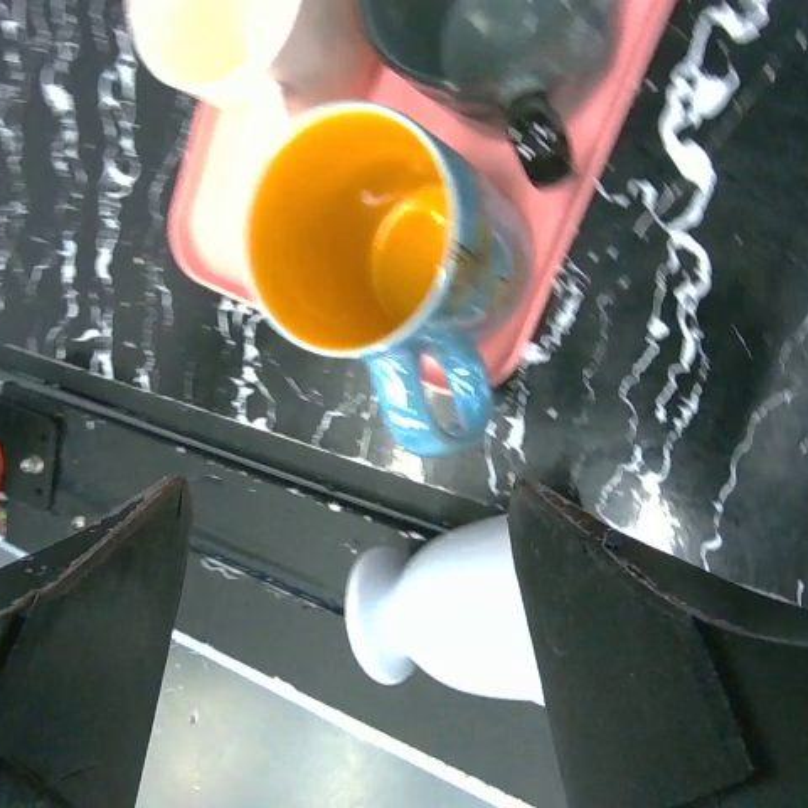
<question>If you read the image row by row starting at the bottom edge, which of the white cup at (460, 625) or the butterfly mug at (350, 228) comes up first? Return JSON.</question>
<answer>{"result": "the white cup"}</answer>
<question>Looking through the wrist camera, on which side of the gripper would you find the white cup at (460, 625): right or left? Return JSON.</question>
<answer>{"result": "right"}</answer>
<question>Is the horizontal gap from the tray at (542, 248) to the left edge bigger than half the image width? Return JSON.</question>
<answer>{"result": "yes"}</answer>
